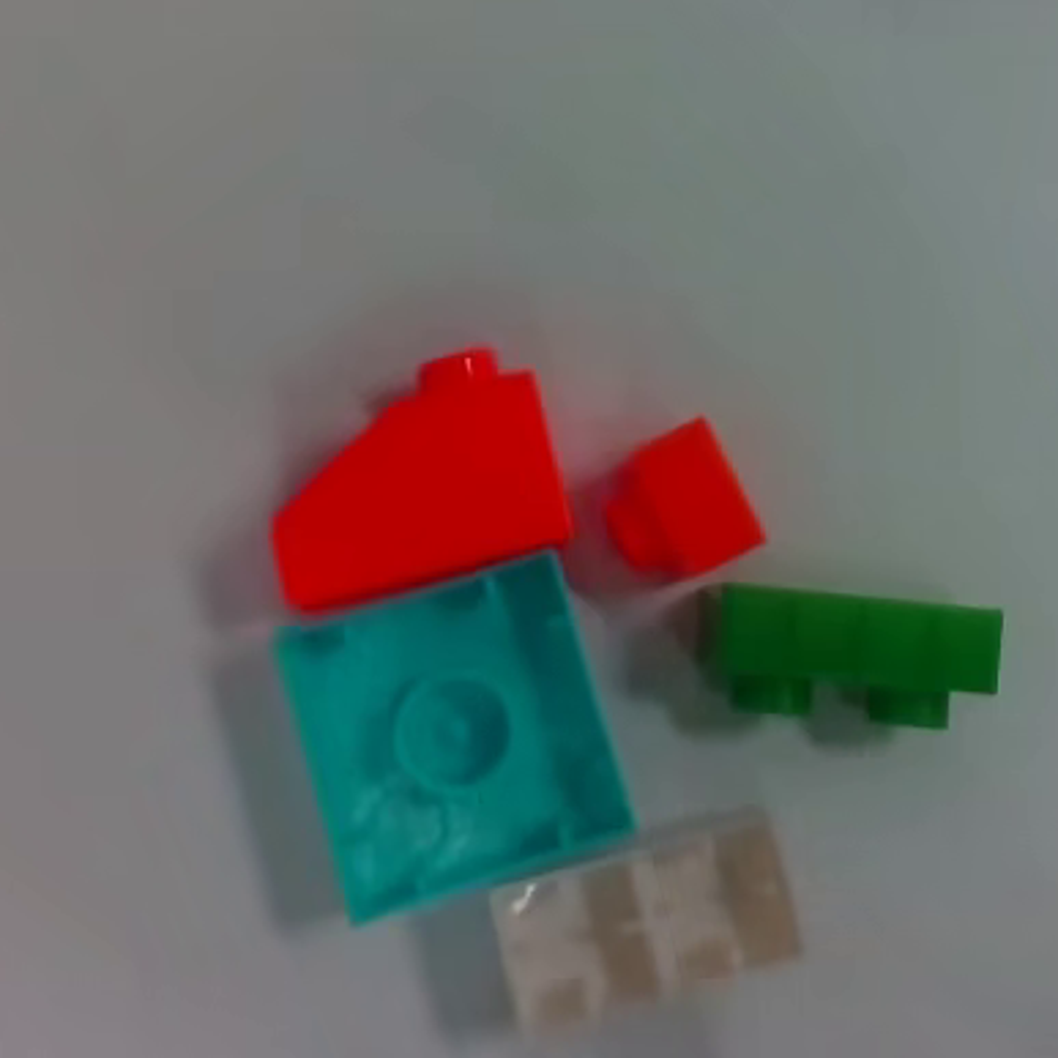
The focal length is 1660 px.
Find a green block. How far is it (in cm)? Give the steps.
Pixel: (857, 654)
Edge pixels: (705, 643), (996, 669)
Size in pixels = √((996 − 705)² + (669 − 643)²) = 292 px
Actual size ≈ 3.2 cm
Depth = focal length × actual size ÷ size in pixels = 1660 × 3.2 ÷ 292 = 18.2 cm
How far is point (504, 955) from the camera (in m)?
0.179
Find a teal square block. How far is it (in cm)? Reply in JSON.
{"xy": [449, 742], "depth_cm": 18.2}
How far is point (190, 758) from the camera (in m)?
0.186
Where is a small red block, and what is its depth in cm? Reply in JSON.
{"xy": [684, 498], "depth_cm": 18.4}
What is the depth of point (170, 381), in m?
0.191
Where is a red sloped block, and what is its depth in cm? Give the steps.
Pixel: (425, 487)
Edge pixels: (275, 518), (551, 436)
Size in pixels = √((551 − 275)² + (518 − 436)²) = 288 px
Actual size ≈ 3.1 cm
Depth = focal length × actual size ÷ size in pixels = 1660 × 3.1 ÷ 288 = 17.9 cm
